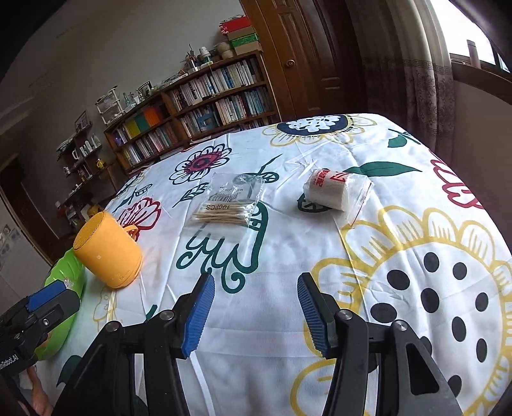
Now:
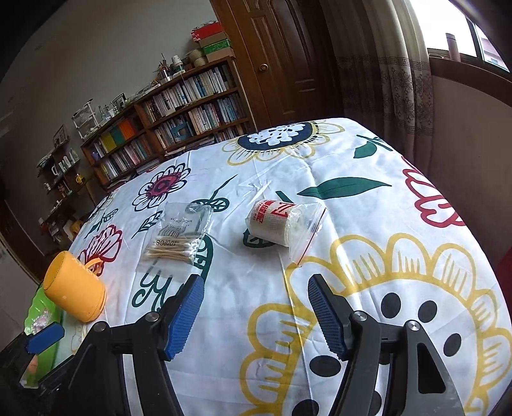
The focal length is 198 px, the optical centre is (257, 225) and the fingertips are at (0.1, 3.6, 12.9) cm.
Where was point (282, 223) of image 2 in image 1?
[340, 187]
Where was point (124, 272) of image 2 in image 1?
[165, 238]
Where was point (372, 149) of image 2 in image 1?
[403, 141]
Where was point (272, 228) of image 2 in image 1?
[330, 192]
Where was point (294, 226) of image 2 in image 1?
[350, 191]
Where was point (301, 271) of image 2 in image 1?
[355, 232]
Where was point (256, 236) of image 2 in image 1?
[312, 202]
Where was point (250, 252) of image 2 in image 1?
[306, 216]
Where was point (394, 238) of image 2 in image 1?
[428, 211]
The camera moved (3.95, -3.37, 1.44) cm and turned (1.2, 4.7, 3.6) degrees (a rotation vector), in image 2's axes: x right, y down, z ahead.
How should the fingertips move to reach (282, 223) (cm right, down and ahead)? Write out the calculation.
Same point in image 1: (340, 187)
Lens distortion: too large to triangulate
Estimated depth ~ 15.7 cm
Right of the camera = (x - centre x) * depth / focal length = (282 - 257) * 15.7 / 198 = 2.0 cm
Down from the camera = (y - centre y) * depth / focal length = (223 - 225) * 15.7 / 198 = -0.2 cm
From the fingertips = (right, down, depth) - fingertips = (2.0, -0.2, 15.7) - (0.1, 3.6, 12.9) = (1.9, -3.8, 2.8) cm
Is that point where the fingertips would close? no
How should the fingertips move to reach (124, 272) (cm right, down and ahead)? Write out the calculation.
Same point in image 1: (165, 238)
Lens distortion: too large to triangulate
Estimated depth ~ 21.7 cm
Right of the camera ~ -18.1 cm
Down from the camera ~ 6.4 cm
From the fingertips = (right, down, depth) - fingertips = (-18.1, 6.4, 21.7) - (0.1, 3.6, 12.9) = (-18.2, 2.8, 8.8) cm
Is that point where the fingertips would close? no
